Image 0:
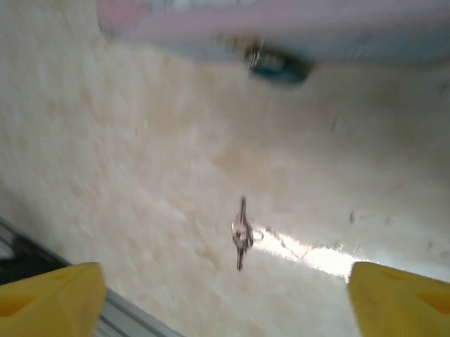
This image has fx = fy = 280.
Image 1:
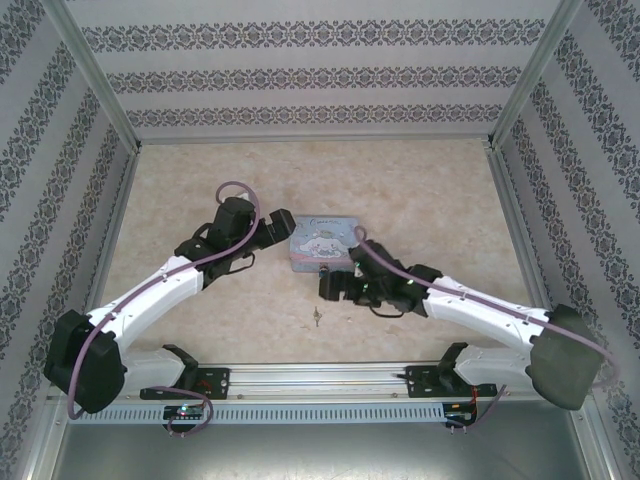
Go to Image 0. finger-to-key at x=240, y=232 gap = 4.3 in
